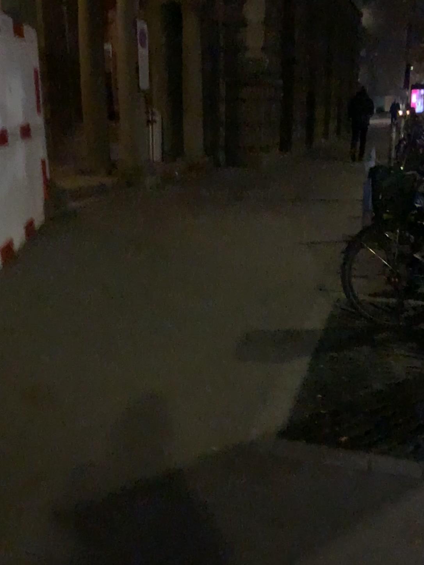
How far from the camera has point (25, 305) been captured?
4.36 m

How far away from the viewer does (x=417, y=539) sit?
2090 millimetres

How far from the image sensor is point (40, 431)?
279 centimetres

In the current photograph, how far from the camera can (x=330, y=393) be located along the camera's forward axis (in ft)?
10.6

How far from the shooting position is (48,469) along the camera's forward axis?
2505 mm

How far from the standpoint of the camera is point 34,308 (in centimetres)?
431

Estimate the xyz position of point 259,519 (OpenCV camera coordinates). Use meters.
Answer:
(0.17, 0.84, 2.21)

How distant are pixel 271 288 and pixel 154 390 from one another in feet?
6.16

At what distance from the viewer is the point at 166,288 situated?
4776mm

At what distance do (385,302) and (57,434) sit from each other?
2219 mm

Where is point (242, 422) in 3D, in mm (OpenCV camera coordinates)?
(141, 656, 2911)

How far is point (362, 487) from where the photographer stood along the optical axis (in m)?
2.39

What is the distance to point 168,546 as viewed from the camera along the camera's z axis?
81.9 inches

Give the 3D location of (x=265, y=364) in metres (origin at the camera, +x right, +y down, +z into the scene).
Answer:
(0.31, 0.47, 3.54)

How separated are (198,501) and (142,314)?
2.05m

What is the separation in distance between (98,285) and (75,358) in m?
1.35
